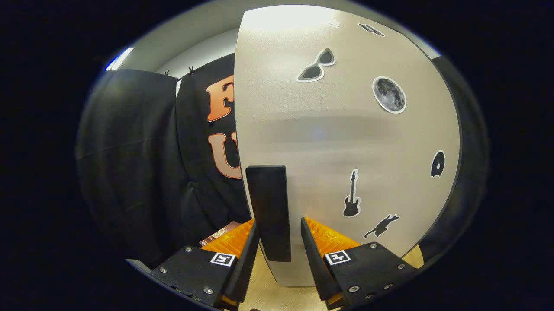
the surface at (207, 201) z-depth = 84.2 cm
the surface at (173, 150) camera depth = 74.9 cm
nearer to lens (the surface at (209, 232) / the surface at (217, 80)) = the surface at (217, 80)
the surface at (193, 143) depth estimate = 78.1 cm
